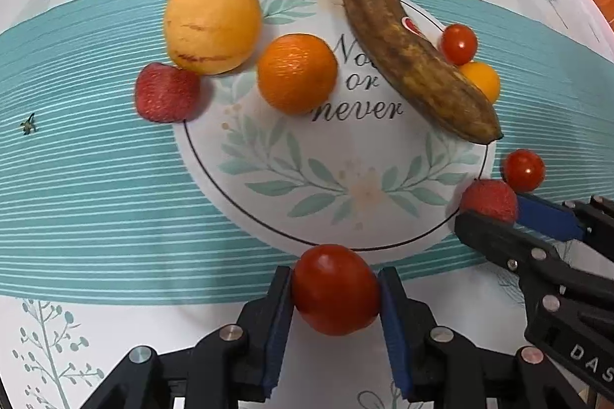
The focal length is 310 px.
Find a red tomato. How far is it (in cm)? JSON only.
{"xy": [335, 289], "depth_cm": 10.4}
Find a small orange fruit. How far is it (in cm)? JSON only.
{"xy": [482, 80], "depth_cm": 15.6}
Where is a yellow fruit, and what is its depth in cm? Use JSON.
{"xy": [213, 25], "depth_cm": 11.2}
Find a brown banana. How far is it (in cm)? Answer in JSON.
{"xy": [412, 56], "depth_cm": 14.2}
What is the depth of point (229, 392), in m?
0.057
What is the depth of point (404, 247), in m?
0.151
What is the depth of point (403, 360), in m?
0.071
